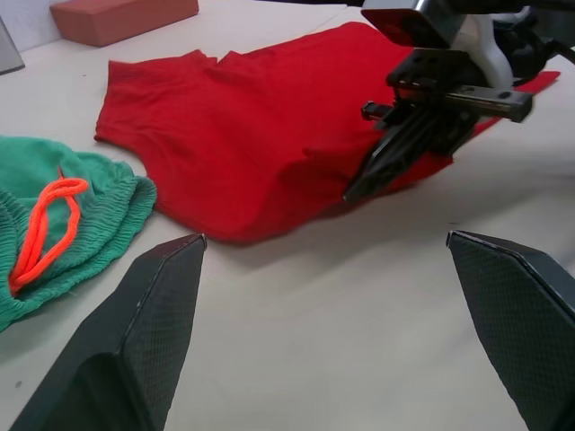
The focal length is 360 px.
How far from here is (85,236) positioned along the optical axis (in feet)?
0.728

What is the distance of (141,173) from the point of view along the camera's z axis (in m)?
0.298

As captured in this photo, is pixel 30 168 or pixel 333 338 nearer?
pixel 333 338

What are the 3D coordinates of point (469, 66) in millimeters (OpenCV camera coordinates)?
(102, -81, 192)

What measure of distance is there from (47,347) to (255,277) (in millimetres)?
116

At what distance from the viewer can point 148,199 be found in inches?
9.98

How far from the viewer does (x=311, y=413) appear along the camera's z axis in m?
0.153

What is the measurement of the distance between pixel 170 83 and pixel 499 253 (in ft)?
1.348

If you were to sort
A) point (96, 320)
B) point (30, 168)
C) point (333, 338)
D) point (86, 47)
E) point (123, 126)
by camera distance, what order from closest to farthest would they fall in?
point (96, 320) < point (333, 338) < point (30, 168) < point (123, 126) < point (86, 47)

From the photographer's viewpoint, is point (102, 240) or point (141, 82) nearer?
point (102, 240)

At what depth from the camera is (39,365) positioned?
17.8 cm

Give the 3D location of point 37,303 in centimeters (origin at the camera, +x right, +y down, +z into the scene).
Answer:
(-13.0, 4.7, 18.4)

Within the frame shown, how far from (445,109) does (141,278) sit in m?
0.196

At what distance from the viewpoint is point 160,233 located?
0.806 ft

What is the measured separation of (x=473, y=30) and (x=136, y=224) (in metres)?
0.234

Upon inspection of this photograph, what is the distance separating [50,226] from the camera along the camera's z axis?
218 mm

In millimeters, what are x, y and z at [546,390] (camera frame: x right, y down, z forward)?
(47, 32, 62)

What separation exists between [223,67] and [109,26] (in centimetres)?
27.5

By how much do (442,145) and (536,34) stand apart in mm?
79

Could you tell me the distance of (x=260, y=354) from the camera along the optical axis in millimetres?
175

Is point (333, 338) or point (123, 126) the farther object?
point (123, 126)

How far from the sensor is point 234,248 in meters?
0.228

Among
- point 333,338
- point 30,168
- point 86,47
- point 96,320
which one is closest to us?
point 96,320
